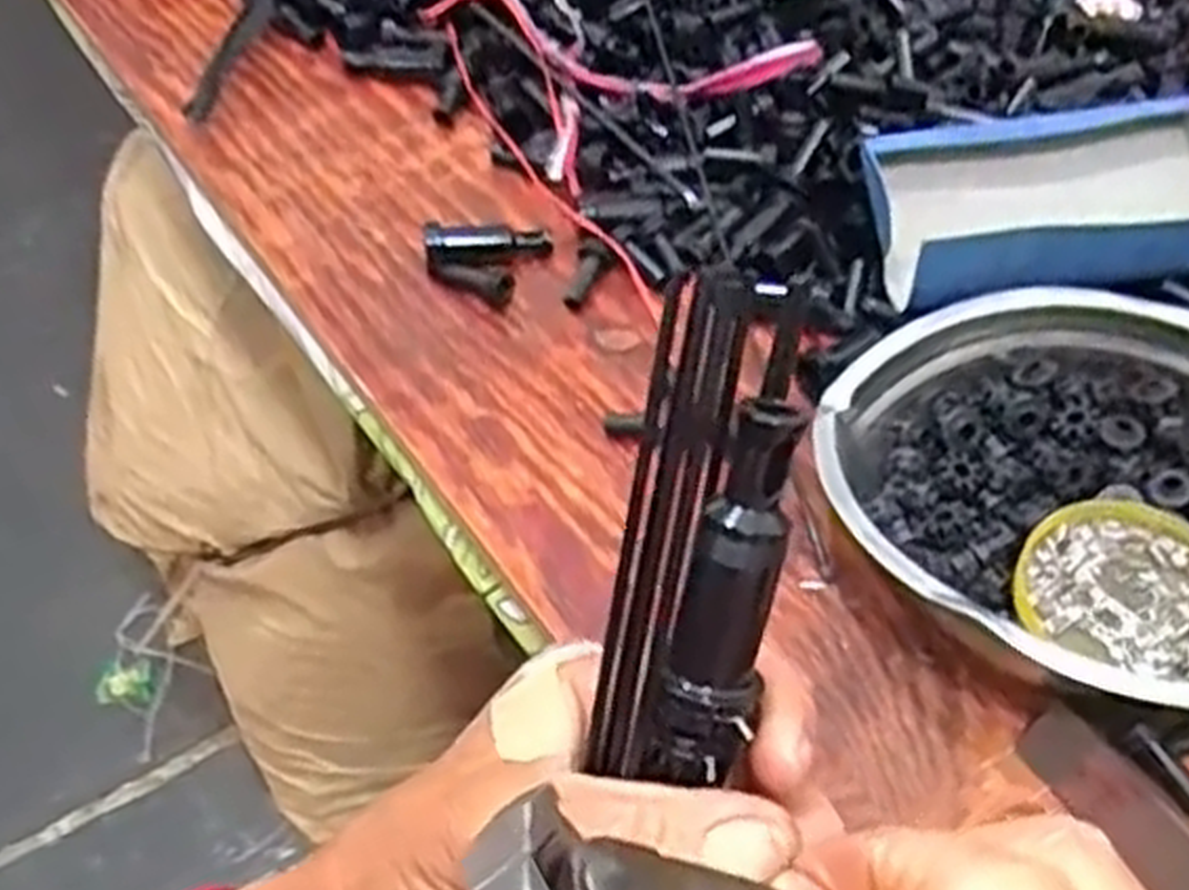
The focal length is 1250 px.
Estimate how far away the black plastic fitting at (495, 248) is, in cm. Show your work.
Endpoints: (423, 245), (553, 245)
Real size ~ 6.7 cm
Size in pixels = 553 - 423 = 130 px
Depth = focal length * real size / size in pixels = 1250 * 6.7 / 130 = 64.4 cm
